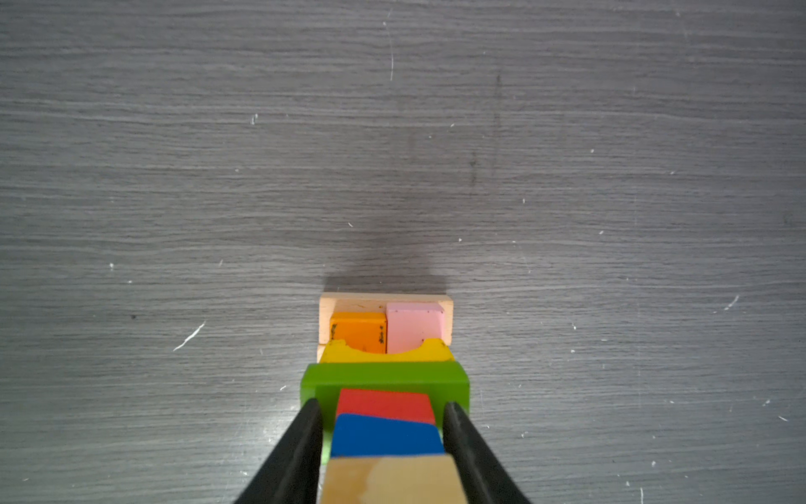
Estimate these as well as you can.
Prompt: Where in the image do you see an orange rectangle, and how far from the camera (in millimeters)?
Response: 359,332, 142 millimetres

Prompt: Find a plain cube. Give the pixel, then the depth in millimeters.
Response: 393,477, 65 millimetres

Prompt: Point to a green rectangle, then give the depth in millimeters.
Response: 383,374, 103 millimetres

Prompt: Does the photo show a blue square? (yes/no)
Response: yes

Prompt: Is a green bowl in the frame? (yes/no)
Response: no

